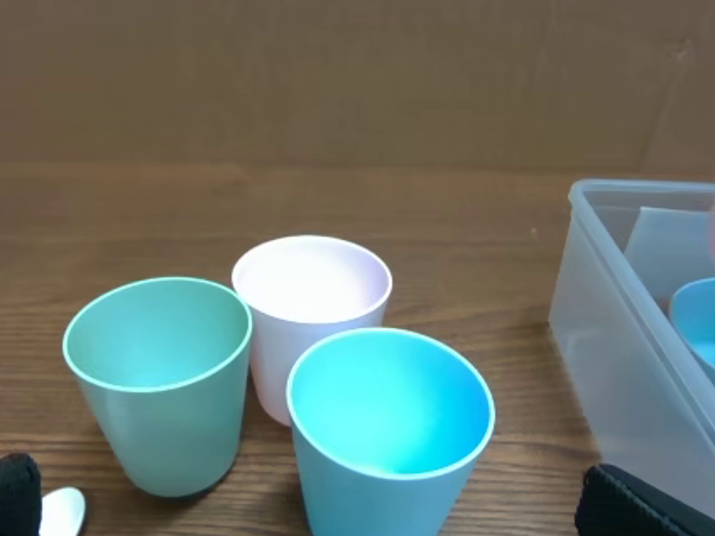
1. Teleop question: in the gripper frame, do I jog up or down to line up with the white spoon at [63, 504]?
Down.
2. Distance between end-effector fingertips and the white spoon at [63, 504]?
Roughly 202 mm.
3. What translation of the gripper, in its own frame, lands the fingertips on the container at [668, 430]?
Right by 142 mm, down by 73 mm, forward by 100 mm.
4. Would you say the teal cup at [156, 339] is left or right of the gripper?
Left.
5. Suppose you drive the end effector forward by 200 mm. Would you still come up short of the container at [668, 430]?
No.
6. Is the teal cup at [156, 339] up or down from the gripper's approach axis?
Down.
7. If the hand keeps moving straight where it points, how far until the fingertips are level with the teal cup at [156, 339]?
Roughly 165 mm.
